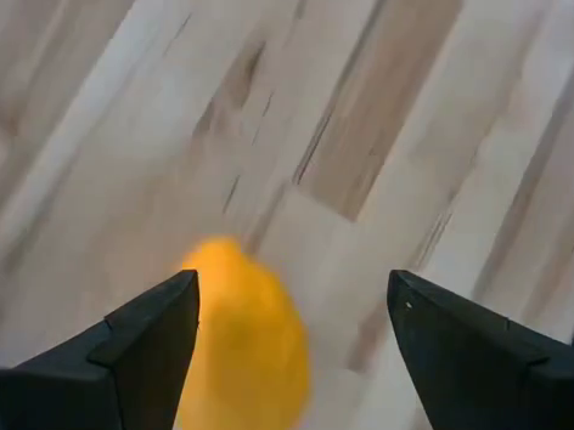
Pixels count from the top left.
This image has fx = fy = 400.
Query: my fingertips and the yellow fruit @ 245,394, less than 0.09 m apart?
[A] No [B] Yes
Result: [B]
